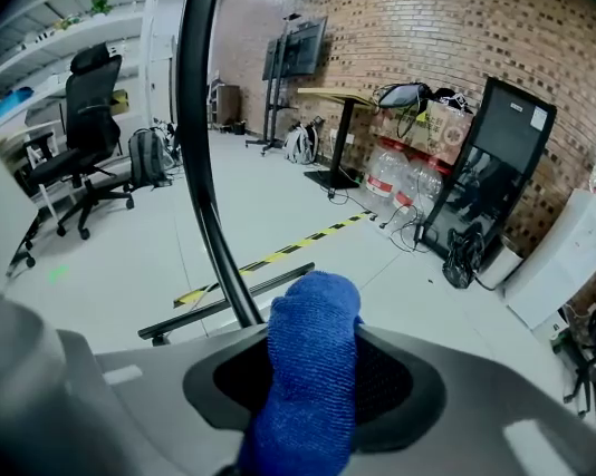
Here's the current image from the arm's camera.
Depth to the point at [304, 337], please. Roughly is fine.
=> 7 cm
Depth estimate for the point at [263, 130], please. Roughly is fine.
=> 191 cm
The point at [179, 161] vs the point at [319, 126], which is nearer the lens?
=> The point at [179, 161]
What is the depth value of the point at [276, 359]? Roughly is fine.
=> 7 cm
